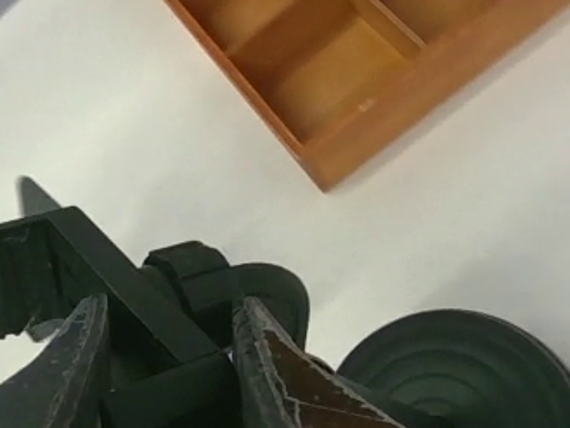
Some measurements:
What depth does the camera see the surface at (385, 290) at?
16.3 inches
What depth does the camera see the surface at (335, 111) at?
18.1 inches
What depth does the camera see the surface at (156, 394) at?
4.5 inches
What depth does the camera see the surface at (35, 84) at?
22.3 inches
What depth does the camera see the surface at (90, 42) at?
22.1 inches
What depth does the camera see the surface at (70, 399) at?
3.5 inches
